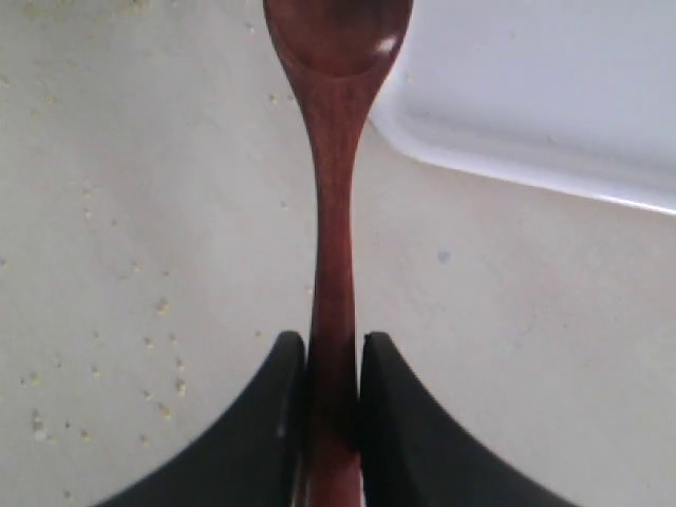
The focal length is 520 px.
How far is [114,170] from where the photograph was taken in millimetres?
172

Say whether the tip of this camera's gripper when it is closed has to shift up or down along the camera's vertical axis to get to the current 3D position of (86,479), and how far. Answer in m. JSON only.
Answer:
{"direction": "down", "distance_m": 0.039}

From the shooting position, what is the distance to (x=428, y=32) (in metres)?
0.198

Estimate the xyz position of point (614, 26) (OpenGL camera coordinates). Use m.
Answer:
(0.110, 0.081, -0.209)

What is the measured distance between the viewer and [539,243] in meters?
0.185

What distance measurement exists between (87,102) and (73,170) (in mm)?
24

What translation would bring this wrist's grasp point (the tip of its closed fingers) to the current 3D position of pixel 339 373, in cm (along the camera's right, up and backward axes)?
(0.1, 0.4, 1.7)

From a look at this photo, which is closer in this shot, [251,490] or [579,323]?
[251,490]

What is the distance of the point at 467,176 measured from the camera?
18.7 centimetres

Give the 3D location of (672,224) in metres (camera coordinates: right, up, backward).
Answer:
(0.123, 0.003, -0.192)

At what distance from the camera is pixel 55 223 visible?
6.54 inches

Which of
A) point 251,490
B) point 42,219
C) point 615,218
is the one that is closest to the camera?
point 251,490

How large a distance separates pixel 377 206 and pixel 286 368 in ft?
0.308

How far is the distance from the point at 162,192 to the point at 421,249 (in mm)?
89

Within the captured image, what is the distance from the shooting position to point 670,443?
6.85 inches

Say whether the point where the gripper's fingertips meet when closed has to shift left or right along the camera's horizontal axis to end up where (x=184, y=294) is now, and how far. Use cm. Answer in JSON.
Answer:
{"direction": "left", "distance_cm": 4.8}

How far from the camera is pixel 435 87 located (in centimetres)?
19.4

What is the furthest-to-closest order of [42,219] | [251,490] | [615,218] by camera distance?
[615,218] > [42,219] > [251,490]

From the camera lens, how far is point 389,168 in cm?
18.4

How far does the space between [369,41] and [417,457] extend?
0.096 m

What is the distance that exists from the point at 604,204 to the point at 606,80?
50 millimetres

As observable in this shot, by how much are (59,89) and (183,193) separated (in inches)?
2.15

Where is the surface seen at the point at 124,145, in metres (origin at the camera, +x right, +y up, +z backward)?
(-0.070, 0.029, -0.174)

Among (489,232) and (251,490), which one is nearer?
(251,490)

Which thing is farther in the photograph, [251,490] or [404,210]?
[404,210]

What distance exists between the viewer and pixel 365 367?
0.101 m

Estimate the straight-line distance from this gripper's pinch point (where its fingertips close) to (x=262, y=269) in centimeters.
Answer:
5.9
